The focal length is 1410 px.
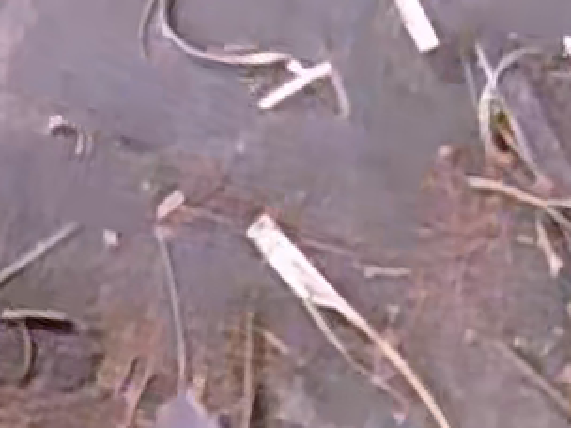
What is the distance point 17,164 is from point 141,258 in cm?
13.4

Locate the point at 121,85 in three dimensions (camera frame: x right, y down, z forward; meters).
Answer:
(-0.135, -0.106, 1.173)

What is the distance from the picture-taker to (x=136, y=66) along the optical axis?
1176mm

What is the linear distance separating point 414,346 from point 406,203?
116 millimetres

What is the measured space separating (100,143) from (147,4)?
0.416ft

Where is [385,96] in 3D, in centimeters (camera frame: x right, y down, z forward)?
(8.0, -9.4, 113.2)

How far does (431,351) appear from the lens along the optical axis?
1078mm

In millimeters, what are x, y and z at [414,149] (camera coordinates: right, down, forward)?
(102, -51, 1123)

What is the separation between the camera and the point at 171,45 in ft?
3.863

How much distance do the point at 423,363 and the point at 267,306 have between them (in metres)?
0.128

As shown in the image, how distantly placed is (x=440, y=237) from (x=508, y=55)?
16.2cm

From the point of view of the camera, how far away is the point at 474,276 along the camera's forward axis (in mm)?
1097

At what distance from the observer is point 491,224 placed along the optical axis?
110.7 centimetres

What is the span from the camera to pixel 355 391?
3.517 feet

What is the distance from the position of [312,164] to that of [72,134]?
20.0cm

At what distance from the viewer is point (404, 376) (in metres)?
1.071

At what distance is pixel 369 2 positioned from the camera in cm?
115.9

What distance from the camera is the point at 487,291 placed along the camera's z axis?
1.092 metres
